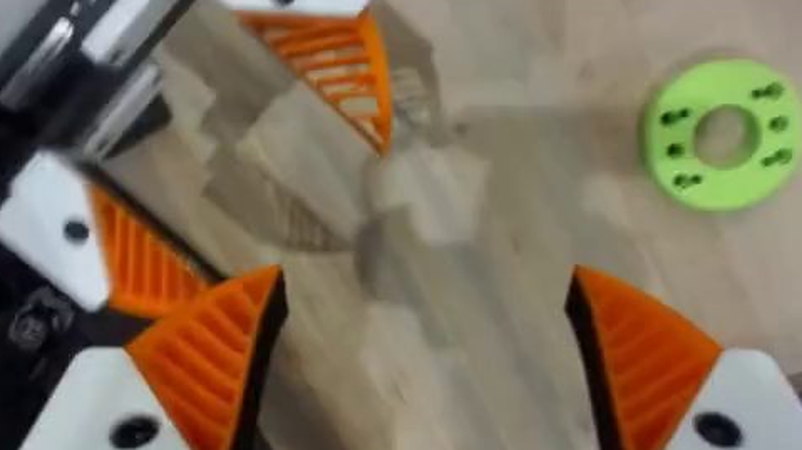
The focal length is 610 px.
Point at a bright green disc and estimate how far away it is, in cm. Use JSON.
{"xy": [722, 84], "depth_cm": 34.8}
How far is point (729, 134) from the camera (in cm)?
36.8
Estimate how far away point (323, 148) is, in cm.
41.7
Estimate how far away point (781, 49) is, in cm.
35.7
